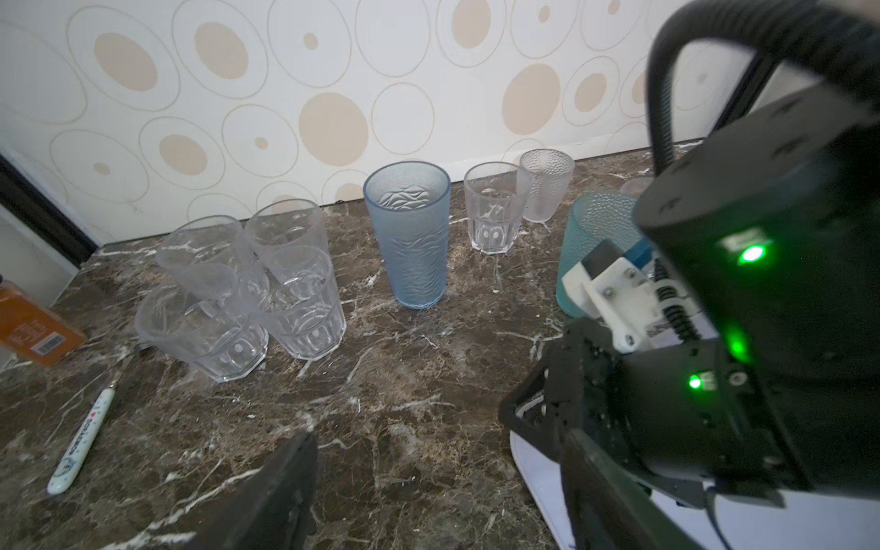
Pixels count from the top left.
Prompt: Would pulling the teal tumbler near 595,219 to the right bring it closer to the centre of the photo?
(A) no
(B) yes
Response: (A) no

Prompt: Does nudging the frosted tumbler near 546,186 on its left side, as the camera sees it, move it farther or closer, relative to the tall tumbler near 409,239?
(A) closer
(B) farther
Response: (B) farther

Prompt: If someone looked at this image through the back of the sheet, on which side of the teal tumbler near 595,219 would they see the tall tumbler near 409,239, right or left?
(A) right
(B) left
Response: (A) right

